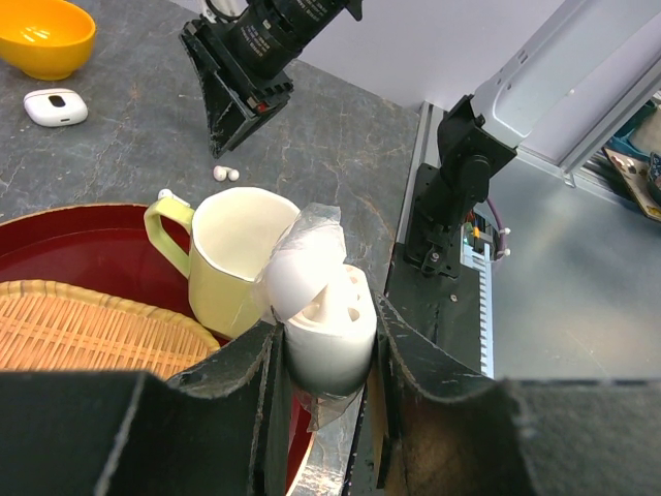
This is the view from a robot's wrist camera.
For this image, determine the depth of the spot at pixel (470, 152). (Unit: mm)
426
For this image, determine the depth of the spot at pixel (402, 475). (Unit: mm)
70
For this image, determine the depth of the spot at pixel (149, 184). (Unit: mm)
419
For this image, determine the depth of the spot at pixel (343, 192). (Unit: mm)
512
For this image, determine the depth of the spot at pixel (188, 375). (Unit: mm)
76
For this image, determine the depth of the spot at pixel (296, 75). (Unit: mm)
656
